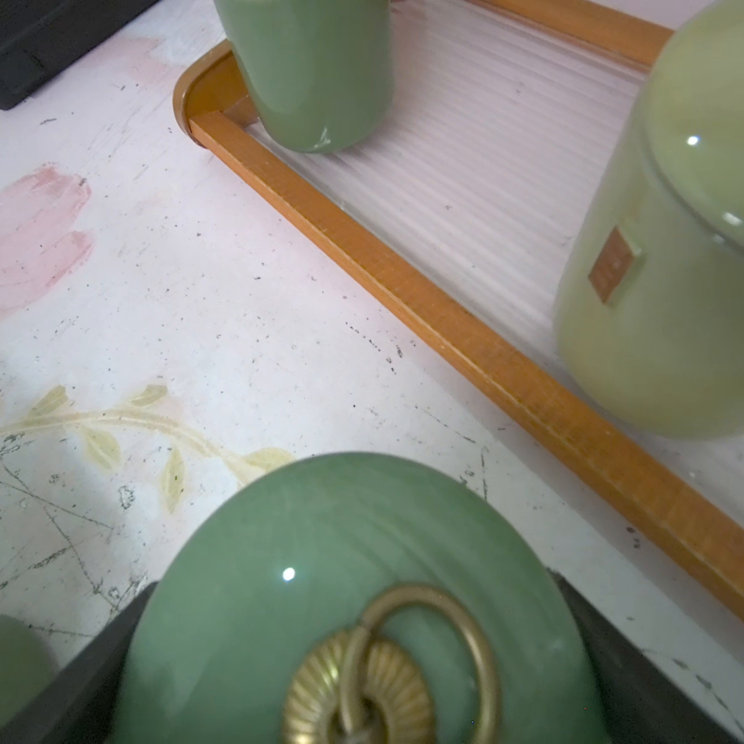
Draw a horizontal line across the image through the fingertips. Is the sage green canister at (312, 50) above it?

yes

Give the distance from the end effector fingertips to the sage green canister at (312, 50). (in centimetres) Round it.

19

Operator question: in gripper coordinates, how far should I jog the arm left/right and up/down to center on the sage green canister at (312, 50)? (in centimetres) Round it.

2 left, 12 up

